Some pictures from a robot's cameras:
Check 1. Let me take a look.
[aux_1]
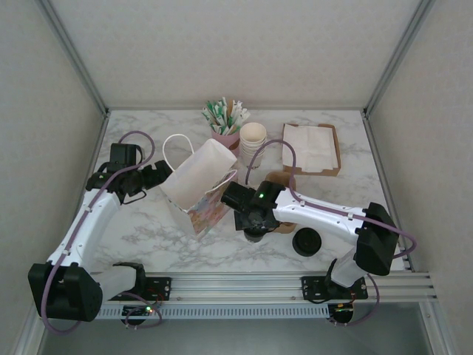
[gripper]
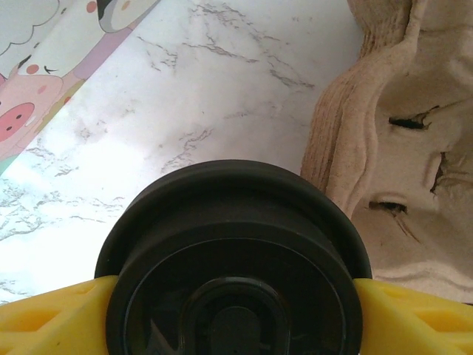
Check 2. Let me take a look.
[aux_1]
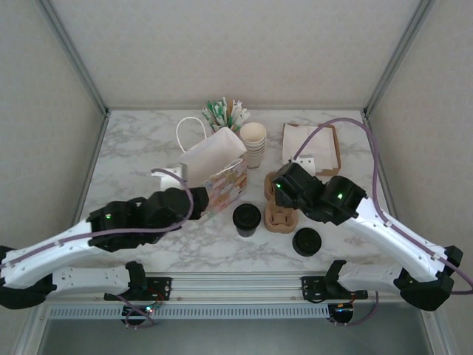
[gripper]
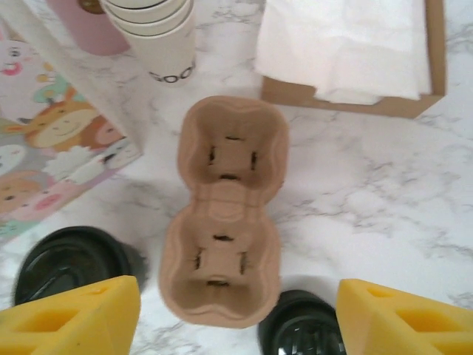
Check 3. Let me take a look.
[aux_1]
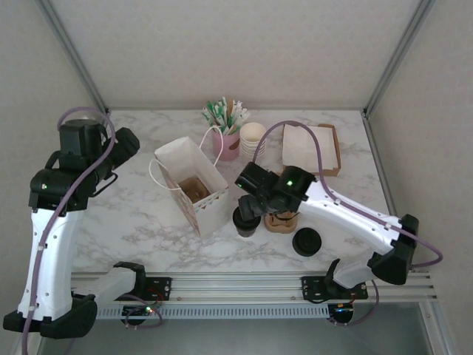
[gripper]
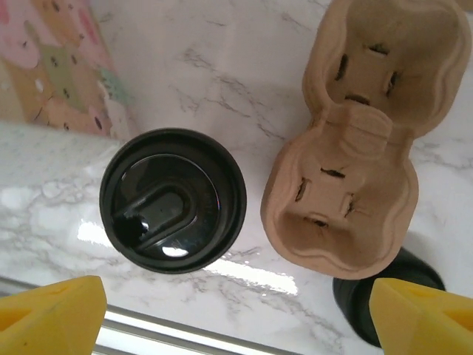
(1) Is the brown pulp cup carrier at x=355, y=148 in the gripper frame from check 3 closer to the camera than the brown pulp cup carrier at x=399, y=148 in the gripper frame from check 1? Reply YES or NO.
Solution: NO
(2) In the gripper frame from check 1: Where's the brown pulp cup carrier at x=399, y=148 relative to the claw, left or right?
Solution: right
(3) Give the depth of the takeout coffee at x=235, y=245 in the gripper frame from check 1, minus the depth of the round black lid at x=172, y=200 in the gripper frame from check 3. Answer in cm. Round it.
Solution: -9 centimetres
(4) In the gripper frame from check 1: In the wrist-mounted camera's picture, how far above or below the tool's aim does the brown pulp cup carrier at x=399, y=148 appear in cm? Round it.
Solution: up by 2 centimetres
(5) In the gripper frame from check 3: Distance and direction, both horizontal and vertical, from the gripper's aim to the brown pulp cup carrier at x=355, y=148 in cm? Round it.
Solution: right by 8 centimetres, up by 0 centimetres
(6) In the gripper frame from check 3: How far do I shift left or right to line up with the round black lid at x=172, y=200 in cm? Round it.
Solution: left by 4 centimetres
